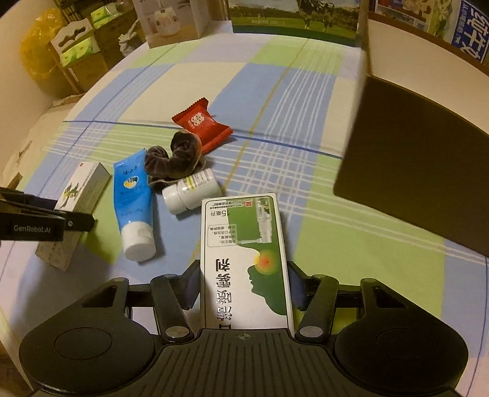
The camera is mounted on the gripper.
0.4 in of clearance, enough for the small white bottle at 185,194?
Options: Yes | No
No
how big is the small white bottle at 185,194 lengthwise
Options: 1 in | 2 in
2 in
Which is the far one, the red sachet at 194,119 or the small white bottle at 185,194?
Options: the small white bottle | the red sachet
the red sachet
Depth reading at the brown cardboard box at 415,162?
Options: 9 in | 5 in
5 in
